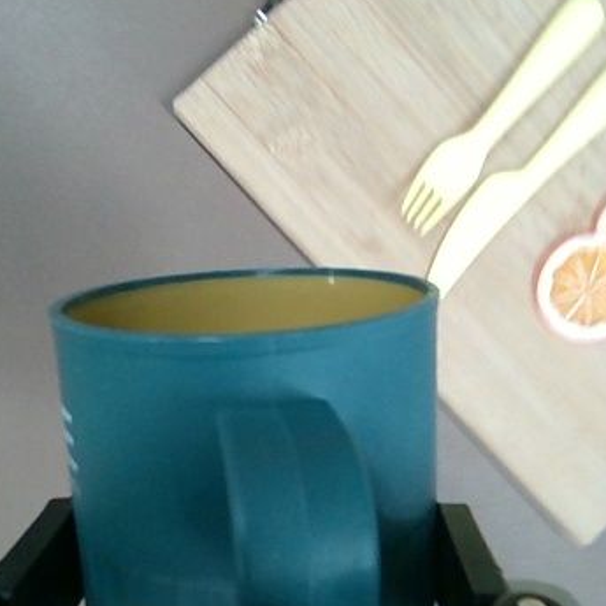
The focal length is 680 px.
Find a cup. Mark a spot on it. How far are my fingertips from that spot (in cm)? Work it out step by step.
Where the fingertips would meet: at (259, 549), depth ≈ 16.4 cm
Cup: at (252, 408), depth ≈ 10.9 cm
Ahead = object depth − fingertip depth = 10.9 − 16.4 = -5.5 cm
Right of the fingertips ≈ 0.2 cm
Down from the fingertips ≈ -4.4 cm
Straight-line distance = √(ahead² + right² + down²) = √((-5.5)² + 0.2² + (-4.4)²) = 7.0 cm
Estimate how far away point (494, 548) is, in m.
0.381
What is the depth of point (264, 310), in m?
0.171
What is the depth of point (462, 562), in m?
0.125
